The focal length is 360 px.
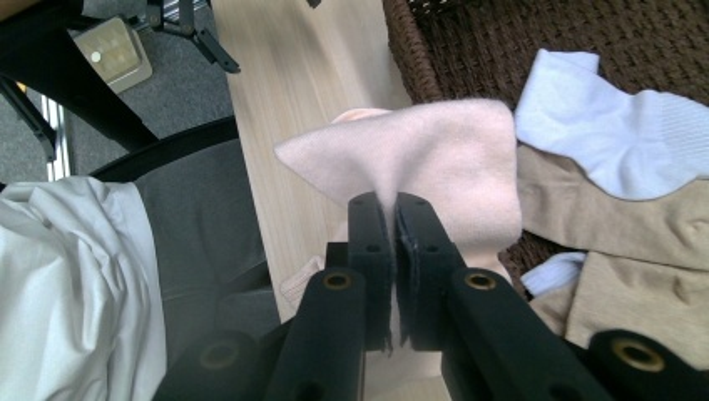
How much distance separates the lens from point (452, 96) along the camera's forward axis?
0.309 m

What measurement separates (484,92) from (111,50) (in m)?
1.361

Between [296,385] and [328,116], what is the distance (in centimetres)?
30.3

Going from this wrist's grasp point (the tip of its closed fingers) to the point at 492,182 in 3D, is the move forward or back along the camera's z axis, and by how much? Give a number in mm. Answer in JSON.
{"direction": "forward", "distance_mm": 26}

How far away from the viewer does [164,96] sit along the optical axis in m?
1.212

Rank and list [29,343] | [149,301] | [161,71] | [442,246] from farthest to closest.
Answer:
[161,71] → [149,301] → [29,343] → [442,246]

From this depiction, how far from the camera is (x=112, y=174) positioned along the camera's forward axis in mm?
575

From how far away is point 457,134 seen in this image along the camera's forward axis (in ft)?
0.421

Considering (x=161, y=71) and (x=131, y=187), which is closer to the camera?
(x=131, y=187)

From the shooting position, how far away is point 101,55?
121.6 cm

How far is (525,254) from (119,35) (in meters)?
1.451

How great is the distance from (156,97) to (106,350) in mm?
1108

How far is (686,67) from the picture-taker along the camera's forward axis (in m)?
0.279

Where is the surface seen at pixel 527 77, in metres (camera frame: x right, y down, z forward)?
(0.145, -0.102, 0.301)

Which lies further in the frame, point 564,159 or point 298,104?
point 298,104

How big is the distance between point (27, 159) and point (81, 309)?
1.327 meters

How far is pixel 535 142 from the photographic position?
0.271m

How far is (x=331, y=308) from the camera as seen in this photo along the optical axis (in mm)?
63

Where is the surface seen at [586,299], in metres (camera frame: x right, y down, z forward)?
(0.147, 0.063, 0.228)

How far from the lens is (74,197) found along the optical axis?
39.6 centimetres

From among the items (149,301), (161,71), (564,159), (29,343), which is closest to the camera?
(564,159)

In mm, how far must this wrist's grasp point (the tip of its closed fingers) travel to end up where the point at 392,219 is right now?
8

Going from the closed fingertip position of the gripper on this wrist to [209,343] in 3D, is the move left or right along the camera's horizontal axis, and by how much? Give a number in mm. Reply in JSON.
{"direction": "left", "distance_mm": 32}

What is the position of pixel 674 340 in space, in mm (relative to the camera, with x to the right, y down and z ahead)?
(189, 83, 213)

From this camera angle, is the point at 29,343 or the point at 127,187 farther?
the point at 127,187

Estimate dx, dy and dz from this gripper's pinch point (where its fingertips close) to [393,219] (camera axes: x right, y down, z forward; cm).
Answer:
(0.4, 0.0, 0.5)

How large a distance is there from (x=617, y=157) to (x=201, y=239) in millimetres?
404
